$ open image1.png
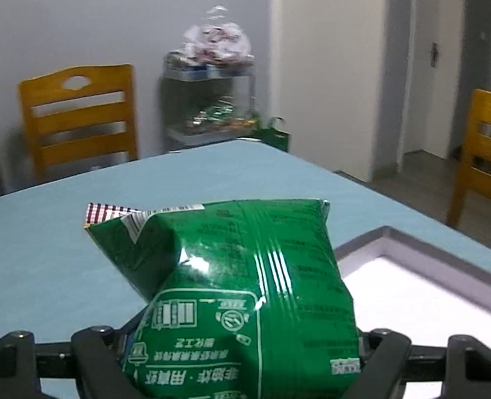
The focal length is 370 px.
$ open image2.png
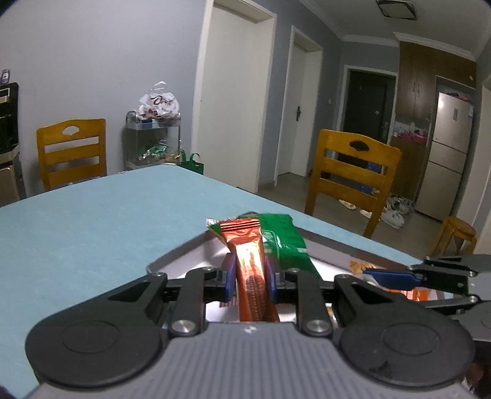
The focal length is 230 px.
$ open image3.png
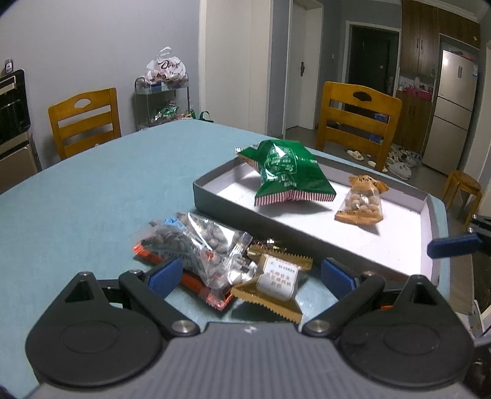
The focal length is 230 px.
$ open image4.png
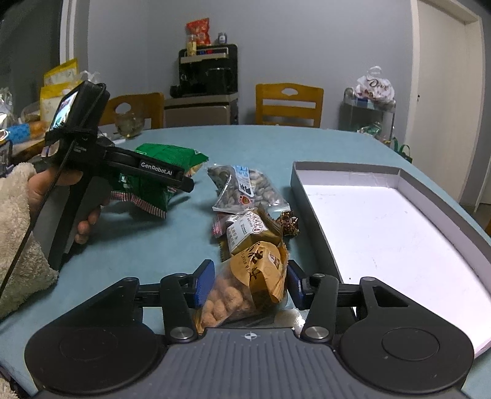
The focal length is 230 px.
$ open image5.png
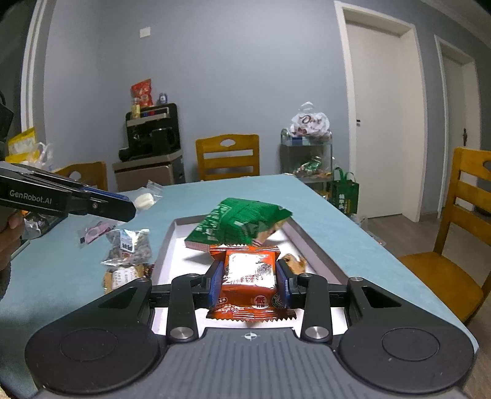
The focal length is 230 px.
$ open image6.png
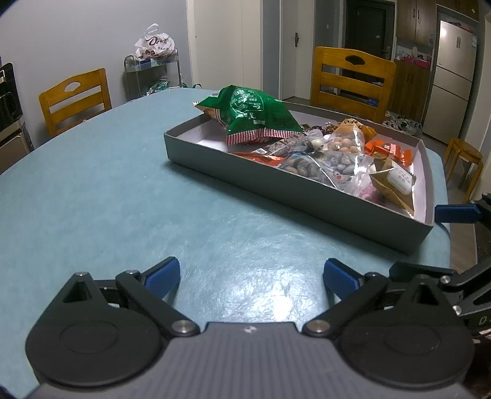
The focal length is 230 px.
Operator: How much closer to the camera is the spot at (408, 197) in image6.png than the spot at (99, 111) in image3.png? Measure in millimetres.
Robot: 897
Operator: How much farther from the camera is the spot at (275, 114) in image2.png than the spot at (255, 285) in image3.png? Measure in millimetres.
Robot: 2186
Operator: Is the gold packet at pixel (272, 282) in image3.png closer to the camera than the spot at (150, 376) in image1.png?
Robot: nope
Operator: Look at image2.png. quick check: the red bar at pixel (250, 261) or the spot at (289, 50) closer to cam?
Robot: red bar at pixel (250, 261)
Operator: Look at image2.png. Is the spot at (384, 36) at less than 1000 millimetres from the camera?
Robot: nope
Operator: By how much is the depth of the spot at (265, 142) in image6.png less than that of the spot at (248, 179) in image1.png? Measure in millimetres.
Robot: 287
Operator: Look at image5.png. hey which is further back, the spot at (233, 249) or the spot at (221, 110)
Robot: spot at (221, 110)
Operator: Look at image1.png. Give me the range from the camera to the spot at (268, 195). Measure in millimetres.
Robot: 519
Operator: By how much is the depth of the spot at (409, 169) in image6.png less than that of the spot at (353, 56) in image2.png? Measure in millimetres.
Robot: 2670
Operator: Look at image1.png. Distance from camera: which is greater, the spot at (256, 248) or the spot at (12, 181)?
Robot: spot at (12, 181)
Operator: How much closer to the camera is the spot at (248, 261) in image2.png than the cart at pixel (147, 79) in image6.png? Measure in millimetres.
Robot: 1070
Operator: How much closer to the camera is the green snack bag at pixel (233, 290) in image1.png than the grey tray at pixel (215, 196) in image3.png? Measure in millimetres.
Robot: 164
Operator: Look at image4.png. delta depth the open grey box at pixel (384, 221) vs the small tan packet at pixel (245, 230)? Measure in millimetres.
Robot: 65
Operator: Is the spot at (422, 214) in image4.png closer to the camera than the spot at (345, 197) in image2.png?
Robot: yep
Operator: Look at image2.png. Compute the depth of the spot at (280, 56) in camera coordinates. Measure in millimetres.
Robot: 2033
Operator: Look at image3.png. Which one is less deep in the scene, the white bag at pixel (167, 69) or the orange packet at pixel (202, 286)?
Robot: orange packet
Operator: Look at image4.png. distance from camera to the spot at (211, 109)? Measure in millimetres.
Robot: 1127
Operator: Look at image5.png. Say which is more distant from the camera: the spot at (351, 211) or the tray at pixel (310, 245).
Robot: spot at (351, 211)
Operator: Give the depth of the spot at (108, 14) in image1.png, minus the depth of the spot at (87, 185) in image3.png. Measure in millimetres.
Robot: 855
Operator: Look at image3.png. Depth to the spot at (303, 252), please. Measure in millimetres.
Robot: 220
